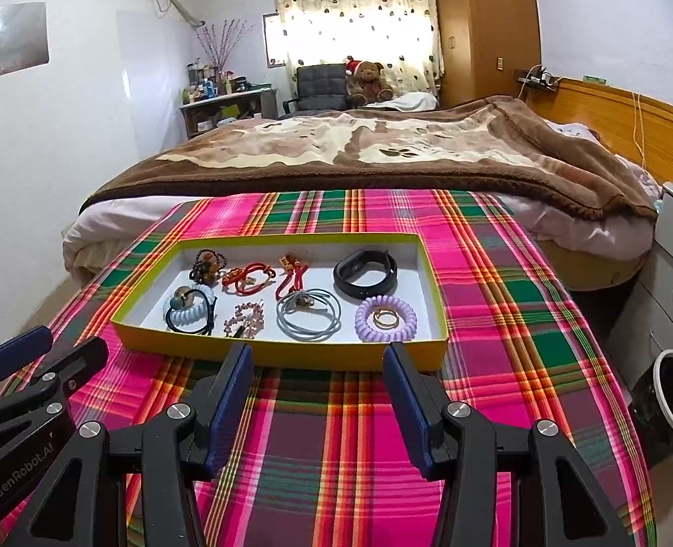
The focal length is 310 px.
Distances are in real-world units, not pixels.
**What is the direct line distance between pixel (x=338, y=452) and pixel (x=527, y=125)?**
1.471m

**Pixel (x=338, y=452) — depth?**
0.170m

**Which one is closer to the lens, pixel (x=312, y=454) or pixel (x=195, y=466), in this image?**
pixel (x=195, y=466)

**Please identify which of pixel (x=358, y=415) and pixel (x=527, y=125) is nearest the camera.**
pixel (x=358, y=415)

